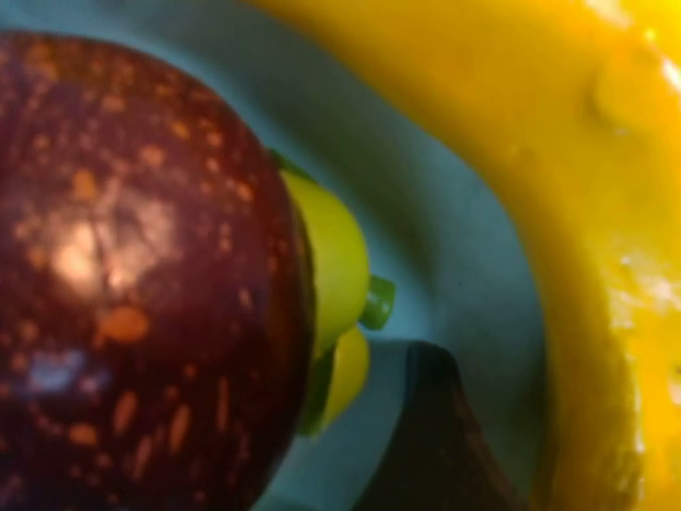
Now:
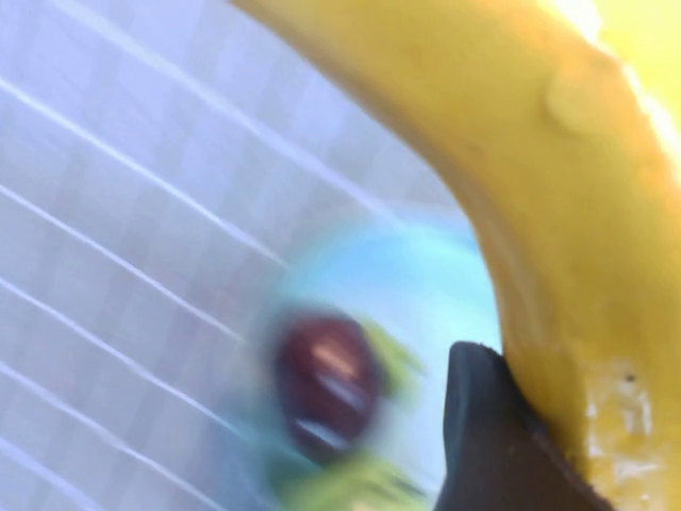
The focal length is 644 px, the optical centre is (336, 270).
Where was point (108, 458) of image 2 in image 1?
out of view
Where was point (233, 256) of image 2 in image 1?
out of view
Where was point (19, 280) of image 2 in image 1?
out of view
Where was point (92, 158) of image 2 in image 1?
out of view
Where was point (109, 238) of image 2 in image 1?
out of view
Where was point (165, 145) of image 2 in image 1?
out of view
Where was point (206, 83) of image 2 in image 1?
out of view
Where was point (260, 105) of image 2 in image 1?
out of view
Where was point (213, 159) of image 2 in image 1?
out of view
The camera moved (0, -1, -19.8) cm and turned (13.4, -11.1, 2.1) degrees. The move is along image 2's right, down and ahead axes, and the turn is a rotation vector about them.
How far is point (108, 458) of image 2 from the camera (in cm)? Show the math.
In image 1: out of view, so can't triangulate
Depth ≈ 37.0 cm
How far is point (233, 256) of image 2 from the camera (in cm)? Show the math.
In image 1: out of view, so can't triangulate
Depth ≈ 31.5 cm
